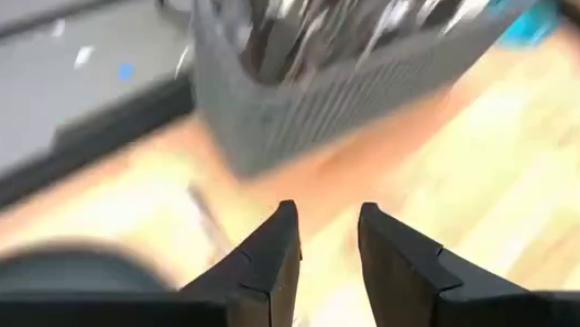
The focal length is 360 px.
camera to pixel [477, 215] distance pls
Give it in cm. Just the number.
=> 36.3
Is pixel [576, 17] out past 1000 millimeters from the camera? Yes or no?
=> No
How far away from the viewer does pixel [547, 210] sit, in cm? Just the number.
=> 38.5
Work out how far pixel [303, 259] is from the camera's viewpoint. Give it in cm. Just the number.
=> 30.4
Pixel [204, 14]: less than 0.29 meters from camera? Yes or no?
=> Yes
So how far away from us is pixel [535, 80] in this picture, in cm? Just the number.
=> 48.9
